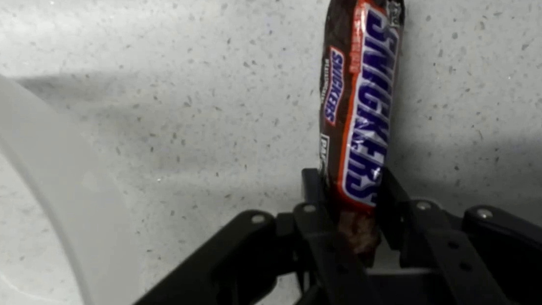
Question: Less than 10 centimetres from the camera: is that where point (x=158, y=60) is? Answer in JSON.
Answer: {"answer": false}

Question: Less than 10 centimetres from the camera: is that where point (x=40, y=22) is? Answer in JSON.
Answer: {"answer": false}

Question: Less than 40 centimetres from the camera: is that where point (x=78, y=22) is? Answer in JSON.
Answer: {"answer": true}

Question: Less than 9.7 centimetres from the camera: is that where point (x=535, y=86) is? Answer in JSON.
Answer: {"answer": false}

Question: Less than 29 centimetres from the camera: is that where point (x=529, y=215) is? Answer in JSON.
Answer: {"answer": true}

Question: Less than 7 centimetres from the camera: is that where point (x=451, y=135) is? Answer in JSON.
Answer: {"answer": false}

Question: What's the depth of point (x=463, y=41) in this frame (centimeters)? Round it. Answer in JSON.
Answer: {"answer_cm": 16}

